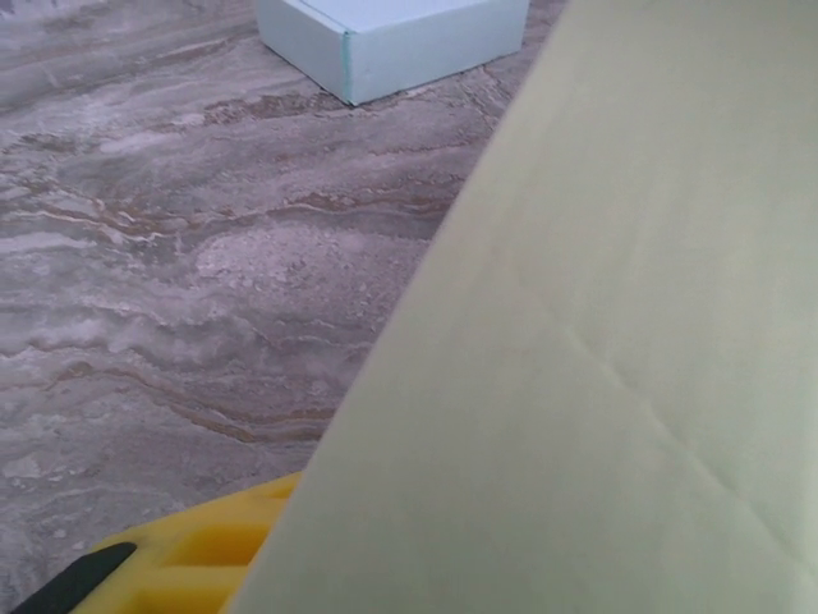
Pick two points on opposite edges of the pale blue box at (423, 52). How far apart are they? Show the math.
True size ≈ 16.7 cm
Endpoints: (275, 52), (515, 52)
Size in pixels = 515 - 275 = 240 px
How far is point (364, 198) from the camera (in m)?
0.240
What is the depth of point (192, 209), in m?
0.228
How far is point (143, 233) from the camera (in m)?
0.215
